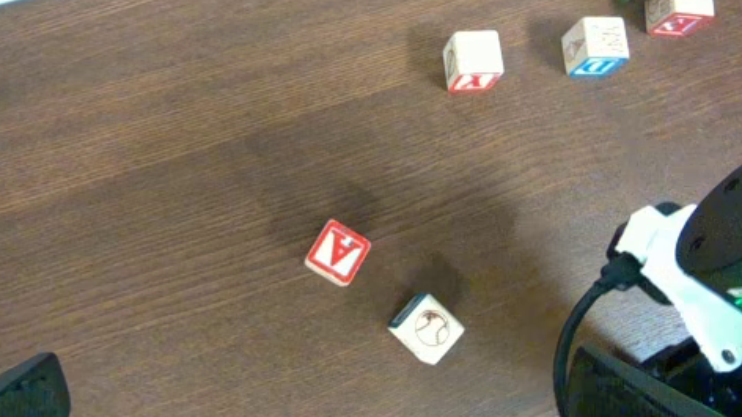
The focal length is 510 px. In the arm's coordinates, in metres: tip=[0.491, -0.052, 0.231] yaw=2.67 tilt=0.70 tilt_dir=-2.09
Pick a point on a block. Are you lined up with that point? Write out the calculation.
Block: at (425, 328)
Where the gripper would land if it went straight down: (302, 340)
Error right in the image ≈ 0.072 m
Error up in the image ≈ 0.009 m
Image right, in the arm's axes = (cos(yaw), sin(yaw)) = (cos(2.67), sin(2.67)) = (-0.891, 0.454)
Image up, in the arm's axes = (-sin(yaw), cos(yaw)) = (-0.454, -0.891)
Move = error right × image right + error up × image up = 0.072 × (-0.891, 0.454) + 0.009 × (-0.454, -0.891) = (-0.068, 0.025) m
Target = tip + move = (0.491, -0.052) + (-0.068, 0.025) = (0.423, -0.027) m
Length of the move = √((-0.068)² + 0.025²) = 0.072 m
Lined up (within 0.02 m)? 0.072 ≥ 0.02, so no
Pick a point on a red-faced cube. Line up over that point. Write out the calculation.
Red-faced cube: at (338, 252)
Where the gripper would land if it went straight down: (302, 340)
Error right in the image ≈ 0.021 m
Error up in the image ≈ 0.052 m
Image right, in the arm's axes = (cos(yaw), sin(yaw)) = (cos(2.67), sin(2.67)) = (-0.891, 0.454)
Image up, in the arm's axes = (-sin(yaw), cos(yaw)) = (-0.454, -0.891)
Move = error right × image right + error up × image up = 0.021 × (-0.891, 0.454) + 0.052 × (-0.454, -0.891) = (-0.042, -0.037) m
Target = tip + move = (0.491, -0.052) + (-0.042, -0.037) = (0.449, -0.089) m
Length of the move = √((-0.042)² + (-0.037)²) = 0.056 m
Lined up to begin with (within 0.02 m)? 0.056 ≥ 0.02, so no
